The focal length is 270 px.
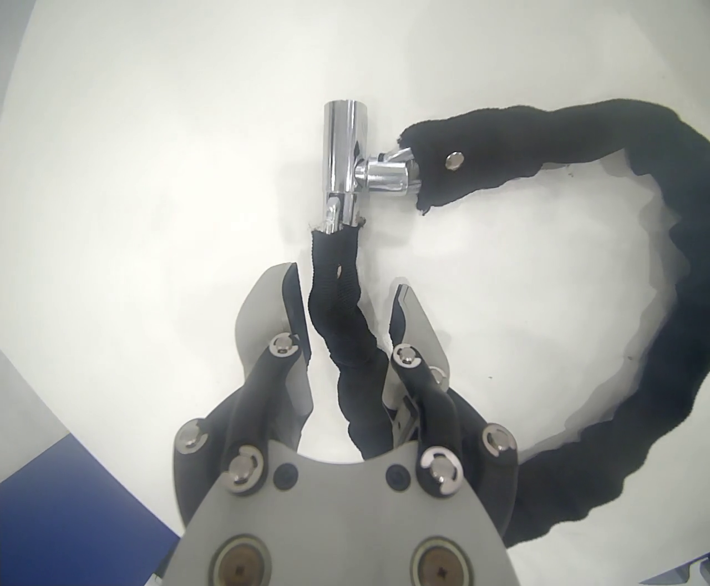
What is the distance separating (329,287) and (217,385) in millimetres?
138

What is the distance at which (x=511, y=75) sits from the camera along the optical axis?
100mm

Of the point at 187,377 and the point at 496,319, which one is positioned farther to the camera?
the point at 187,377

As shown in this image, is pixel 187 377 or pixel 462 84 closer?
pixel 462 84

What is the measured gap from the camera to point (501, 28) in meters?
0.10

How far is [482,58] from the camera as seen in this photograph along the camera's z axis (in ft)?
0.33

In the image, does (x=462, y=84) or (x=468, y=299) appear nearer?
(x=462, y=84)

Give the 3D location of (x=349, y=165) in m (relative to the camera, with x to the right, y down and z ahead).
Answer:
(0.002, -0.052, 0.107)

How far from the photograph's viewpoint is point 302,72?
117 mm

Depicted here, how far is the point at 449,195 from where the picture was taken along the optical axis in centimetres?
10.7

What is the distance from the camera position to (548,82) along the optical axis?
0.10 m

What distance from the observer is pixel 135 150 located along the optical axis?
148 mm

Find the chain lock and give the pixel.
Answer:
[553, 138]

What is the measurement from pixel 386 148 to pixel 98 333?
10.16 inches

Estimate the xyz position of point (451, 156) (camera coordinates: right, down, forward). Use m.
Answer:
(0.039, -0.050, 0.095)

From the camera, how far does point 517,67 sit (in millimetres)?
98

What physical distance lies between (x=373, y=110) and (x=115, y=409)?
32.4 cm

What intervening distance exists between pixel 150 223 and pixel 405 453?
18.8 centimetres
